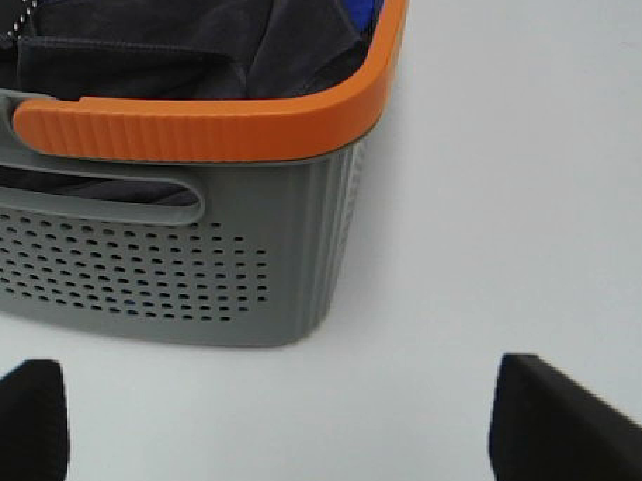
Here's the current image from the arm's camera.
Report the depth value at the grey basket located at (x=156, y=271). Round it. 34 cm
